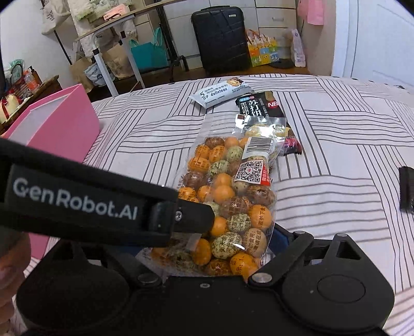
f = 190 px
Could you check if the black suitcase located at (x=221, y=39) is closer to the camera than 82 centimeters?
No

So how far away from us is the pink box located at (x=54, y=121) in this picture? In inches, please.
It's 8.3 inches away.

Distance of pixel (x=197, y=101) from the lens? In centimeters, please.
27.9 centimeters or so.

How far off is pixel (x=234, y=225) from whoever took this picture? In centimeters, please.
11.4 centimeters.

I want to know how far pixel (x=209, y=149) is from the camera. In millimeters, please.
I'd estimate 169 millimeters.

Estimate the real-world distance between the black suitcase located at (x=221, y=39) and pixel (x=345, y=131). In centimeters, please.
Around 128.0 centimeters.

